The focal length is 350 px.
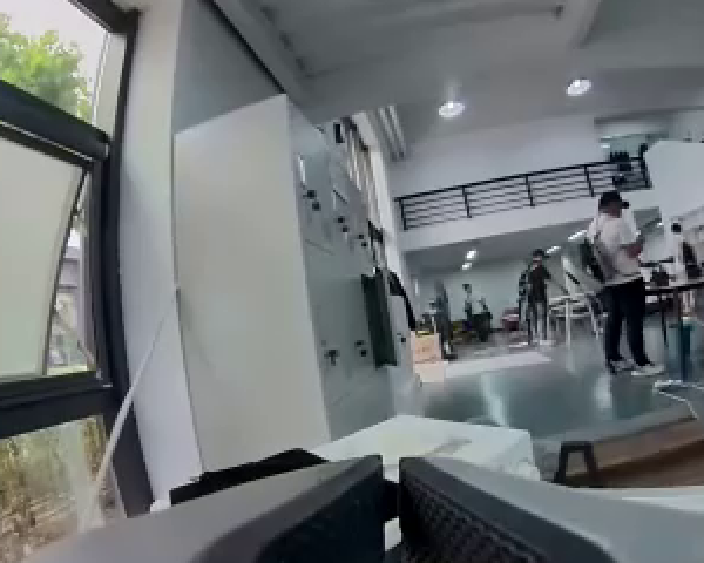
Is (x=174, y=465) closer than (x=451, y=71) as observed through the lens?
Yes

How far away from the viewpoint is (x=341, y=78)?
222.6 cm

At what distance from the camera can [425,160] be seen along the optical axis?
437.8 centimetres

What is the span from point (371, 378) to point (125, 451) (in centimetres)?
89.8

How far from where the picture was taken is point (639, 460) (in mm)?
1370

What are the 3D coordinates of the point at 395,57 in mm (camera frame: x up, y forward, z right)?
(1492, 2110, 267)

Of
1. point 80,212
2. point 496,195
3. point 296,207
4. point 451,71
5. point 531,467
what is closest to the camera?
point 531,467

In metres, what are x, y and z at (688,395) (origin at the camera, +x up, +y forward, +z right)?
(-0.793, 1.760, 2.298)

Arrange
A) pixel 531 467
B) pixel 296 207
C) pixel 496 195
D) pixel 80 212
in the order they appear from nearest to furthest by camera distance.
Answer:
pixel 531 467, pixel 296 207, pixel 80 212, pixel 496 195

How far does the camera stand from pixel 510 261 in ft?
13.646

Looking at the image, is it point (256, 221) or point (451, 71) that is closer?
point (256, 221)

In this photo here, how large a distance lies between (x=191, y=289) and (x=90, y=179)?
0.573m

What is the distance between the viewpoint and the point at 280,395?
0.886 metres

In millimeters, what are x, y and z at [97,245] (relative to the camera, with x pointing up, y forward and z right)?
(119, 1036, -834)

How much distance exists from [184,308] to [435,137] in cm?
417.9

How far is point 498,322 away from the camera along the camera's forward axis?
4105 millimetres

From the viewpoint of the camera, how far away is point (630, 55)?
1.713 meters

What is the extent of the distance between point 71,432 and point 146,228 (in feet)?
2.447

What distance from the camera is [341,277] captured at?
1.194m

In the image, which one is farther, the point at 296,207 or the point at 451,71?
the point at 451,71

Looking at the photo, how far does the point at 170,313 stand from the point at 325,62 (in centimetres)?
196.8

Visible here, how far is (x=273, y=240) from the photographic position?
926 millimetres

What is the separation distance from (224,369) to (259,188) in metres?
0.505
